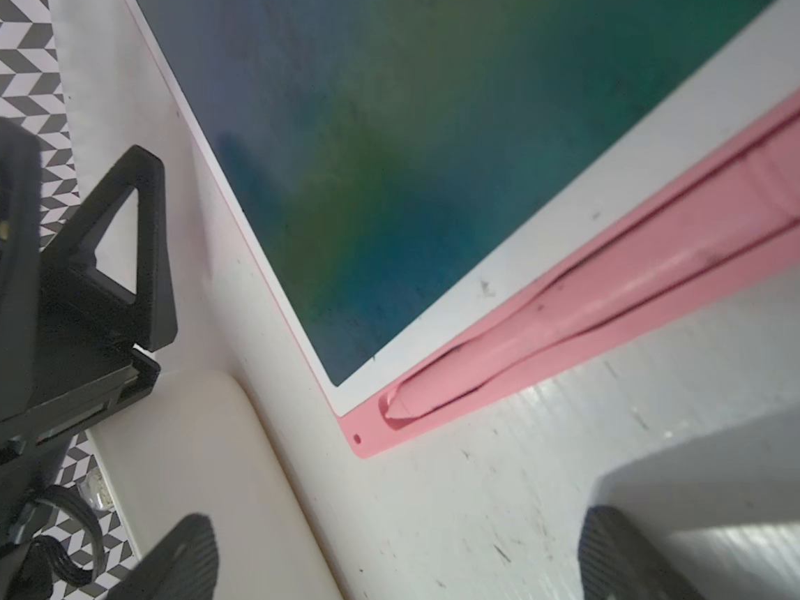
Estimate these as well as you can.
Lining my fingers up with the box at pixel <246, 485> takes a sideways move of 0.053m to the left.
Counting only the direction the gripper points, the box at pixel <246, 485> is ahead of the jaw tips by 0.099m.
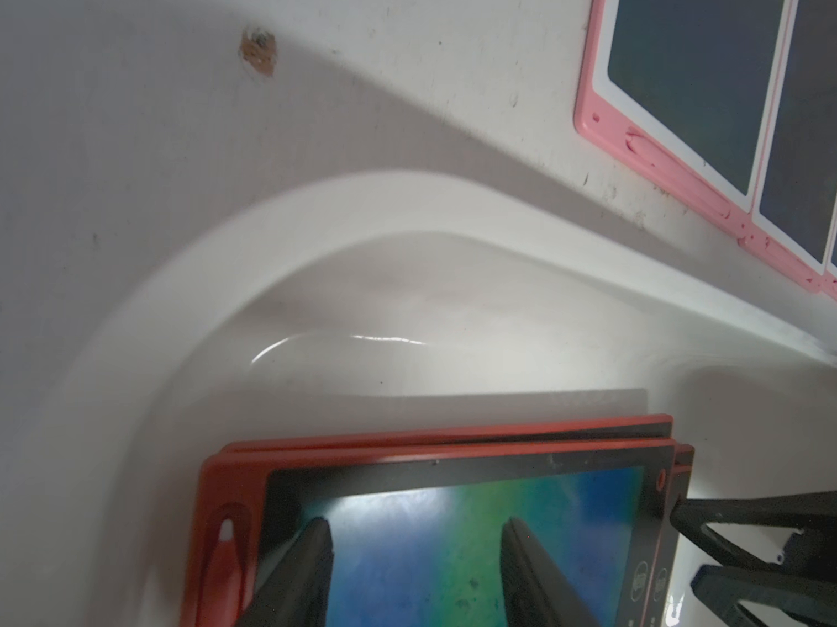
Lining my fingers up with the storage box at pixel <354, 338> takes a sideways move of 0.012m to the left.
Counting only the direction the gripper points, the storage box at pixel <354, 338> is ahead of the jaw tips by 0.048m.
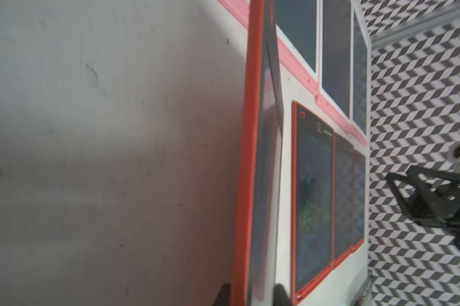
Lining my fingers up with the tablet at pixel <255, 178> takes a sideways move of 0.008m to the right.
